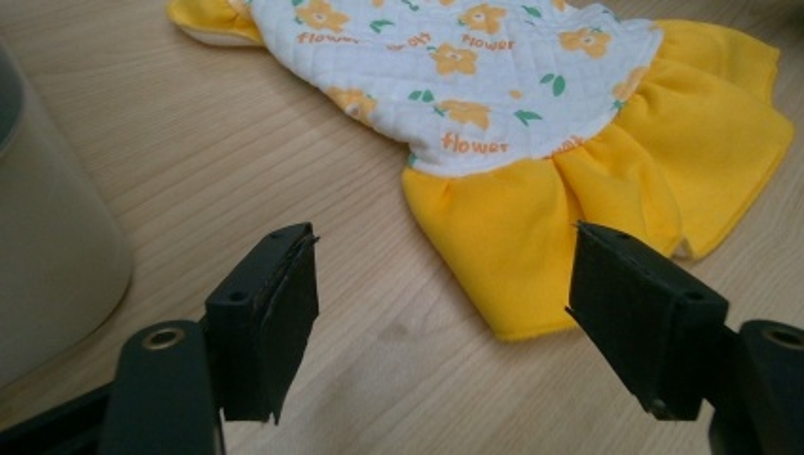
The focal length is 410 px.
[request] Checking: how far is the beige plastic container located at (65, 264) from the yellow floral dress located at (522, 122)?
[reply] It comes to 18.6 centimetres.
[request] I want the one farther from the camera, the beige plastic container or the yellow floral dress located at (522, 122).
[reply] The yellow floral dress is further away.
